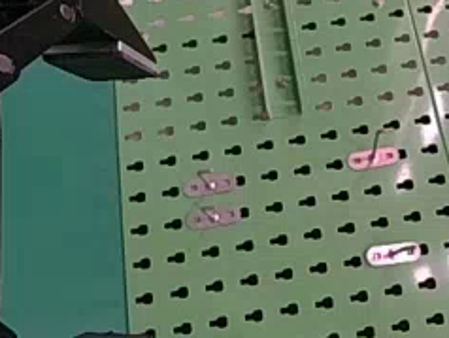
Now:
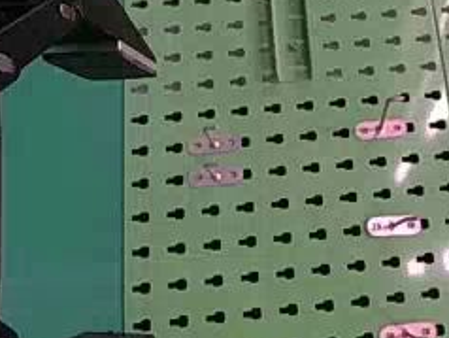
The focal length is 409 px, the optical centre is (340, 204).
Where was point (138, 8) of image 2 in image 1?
hidden
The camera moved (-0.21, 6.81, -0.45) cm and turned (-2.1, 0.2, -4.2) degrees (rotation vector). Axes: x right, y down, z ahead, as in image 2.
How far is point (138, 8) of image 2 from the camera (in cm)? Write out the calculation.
Same point in image 1: hidden, so can't triangulate
Depth: about 61.3 cm
